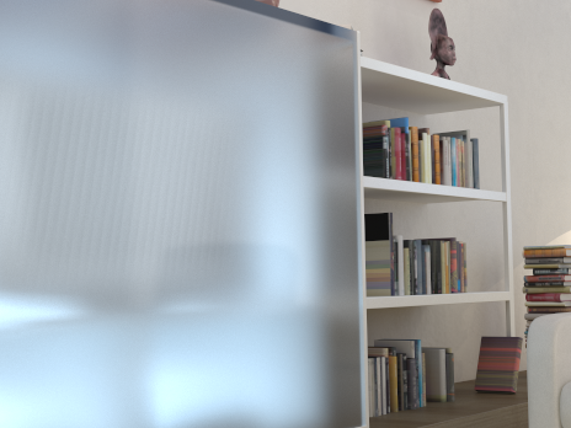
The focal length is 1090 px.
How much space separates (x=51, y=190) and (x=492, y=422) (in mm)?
2356

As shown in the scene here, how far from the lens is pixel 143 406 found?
2.88 m

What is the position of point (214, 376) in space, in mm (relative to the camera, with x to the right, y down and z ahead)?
(-201, 464, 3107)

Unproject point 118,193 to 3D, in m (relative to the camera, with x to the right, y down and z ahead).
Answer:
(-0.43, -0.05, 2.86)

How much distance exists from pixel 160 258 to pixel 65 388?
0.46 m

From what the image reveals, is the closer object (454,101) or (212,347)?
(212,347)

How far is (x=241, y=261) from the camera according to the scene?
3228 mm

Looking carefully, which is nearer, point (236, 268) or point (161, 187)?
point (161, 187)

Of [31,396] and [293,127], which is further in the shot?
[293,127]

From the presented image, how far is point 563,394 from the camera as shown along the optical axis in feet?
11.0

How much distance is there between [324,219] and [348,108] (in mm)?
413

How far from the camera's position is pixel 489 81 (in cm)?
602

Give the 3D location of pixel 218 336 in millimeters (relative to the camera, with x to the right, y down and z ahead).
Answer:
(-192, 351, 3129)

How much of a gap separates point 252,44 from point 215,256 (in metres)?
0.67

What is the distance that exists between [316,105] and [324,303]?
647mm

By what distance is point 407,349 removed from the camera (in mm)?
4503

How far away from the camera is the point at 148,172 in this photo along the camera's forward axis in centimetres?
294

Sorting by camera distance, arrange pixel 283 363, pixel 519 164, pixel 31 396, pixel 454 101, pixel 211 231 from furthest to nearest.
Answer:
pixel 519 164, pixel 454 101, pixel 283 363, pixel 211 231, pixel 31 396

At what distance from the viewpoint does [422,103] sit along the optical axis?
5098mm

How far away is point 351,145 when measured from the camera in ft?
12.2

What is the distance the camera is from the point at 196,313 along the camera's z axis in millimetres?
3061

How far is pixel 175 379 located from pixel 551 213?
410 centimetres

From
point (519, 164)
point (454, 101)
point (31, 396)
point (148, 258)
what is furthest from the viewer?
point (519, 164)
